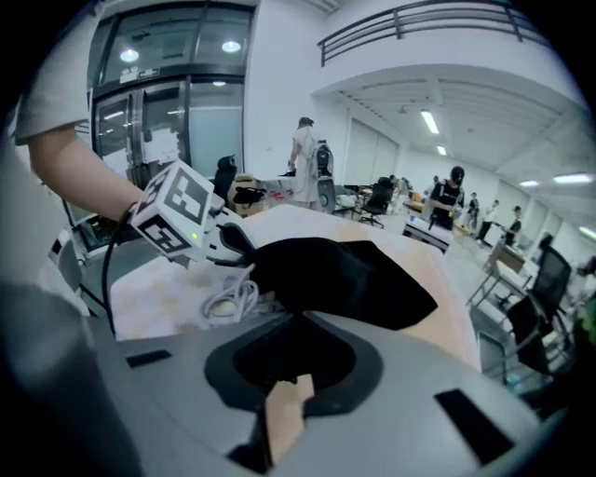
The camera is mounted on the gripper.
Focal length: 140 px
Question: How far does the spot at pixel (196, 211) lie from the point of view of this shot? Round it.
Answer: About 13 centimetres from the camera.

Question: Please tell me the depth of the spot at pixel (202, 294) as seen from the camera. Round it.
Answer: Roughly 22 centimetres from the viewpoint.

Question: what is distance of the spot at pixel (336, 221) to the camera
Round it.
Answer: Close to 52 centimetres.

Question: I'd like the distance from the camera to the spot at pixel (262, 209). Round it.
Answer: Somewhere near 180 centimetres.

Question: the spot at pixel (200, 268) further from lens than the spot at pixel (278, 142)
Answer yes or no.
Answer: no

Question: So how far away from us is the spot at pixel (219, 286) in this picture? Round it.
Answer: Estimated at 24 centimetres.

Question: how far is the spot at pixel (202, 294) from the spot at pixel (196, 211) in real life
Round it.
Answer: Roughly 17 centimetres in a straight line.

